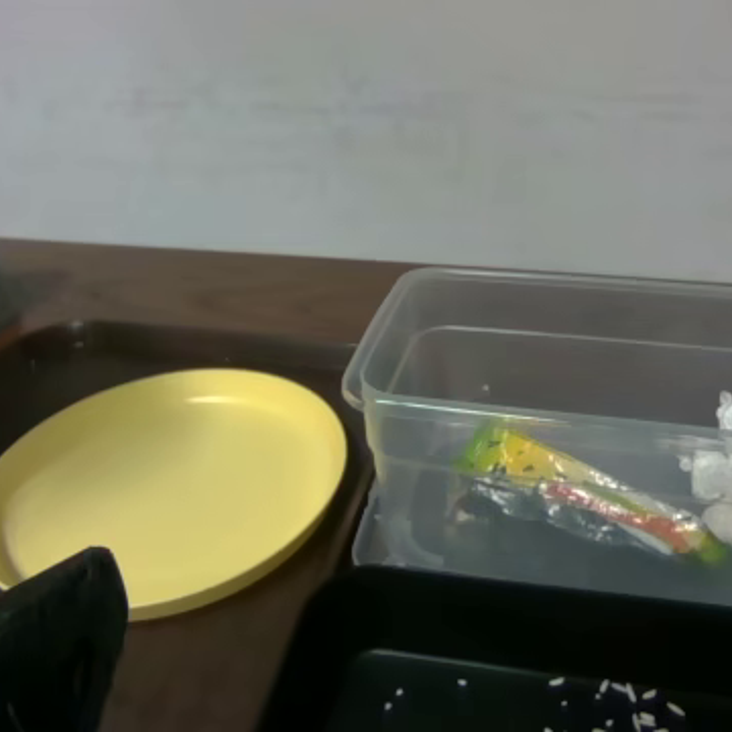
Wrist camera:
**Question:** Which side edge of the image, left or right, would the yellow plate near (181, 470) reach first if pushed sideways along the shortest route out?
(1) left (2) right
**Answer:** 1

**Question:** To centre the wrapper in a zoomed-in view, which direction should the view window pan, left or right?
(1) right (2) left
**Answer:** 1

